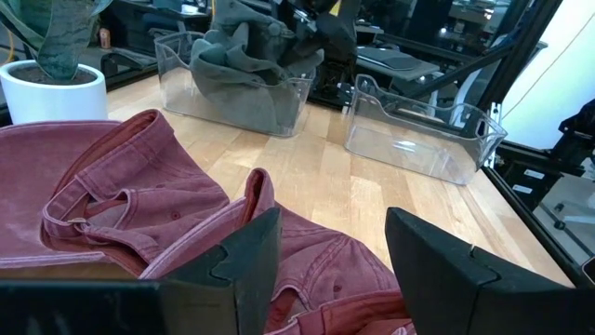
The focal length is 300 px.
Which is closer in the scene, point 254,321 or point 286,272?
point 254,321

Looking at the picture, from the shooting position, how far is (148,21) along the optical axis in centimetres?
306.6

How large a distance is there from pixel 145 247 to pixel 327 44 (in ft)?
1.212

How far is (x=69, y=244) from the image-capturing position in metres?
0.222

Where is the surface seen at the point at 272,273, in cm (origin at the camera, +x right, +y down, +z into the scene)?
(-0.8, 3.2, 9.4)

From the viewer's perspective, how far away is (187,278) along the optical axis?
0.198ft

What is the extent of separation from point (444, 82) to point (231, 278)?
2.470 feet

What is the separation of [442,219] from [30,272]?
0.426m

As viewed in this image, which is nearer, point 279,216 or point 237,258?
point 237,258

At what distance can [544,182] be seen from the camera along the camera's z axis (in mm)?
735

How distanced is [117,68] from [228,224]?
53.8 centimetres

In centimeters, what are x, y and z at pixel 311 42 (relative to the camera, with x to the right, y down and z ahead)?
(1.7, -18.7, 43.7)

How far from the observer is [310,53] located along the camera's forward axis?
44.5cm

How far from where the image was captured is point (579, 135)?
2.294ft

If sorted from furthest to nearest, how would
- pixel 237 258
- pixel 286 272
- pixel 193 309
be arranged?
pixel 286 272 → pixel 237 258 → pixel 193 309

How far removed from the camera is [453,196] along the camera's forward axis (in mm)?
477

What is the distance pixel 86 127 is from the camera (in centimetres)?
28.4

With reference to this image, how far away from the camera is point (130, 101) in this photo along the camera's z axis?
1.636 feet

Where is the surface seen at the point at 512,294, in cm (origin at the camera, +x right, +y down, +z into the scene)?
(3.5, 2.0, 4.9)

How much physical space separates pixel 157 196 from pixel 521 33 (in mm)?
733

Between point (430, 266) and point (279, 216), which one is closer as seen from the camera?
point (430, 266)

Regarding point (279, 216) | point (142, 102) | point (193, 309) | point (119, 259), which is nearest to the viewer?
point (193, 309)

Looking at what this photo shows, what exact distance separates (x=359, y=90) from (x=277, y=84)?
129 mm
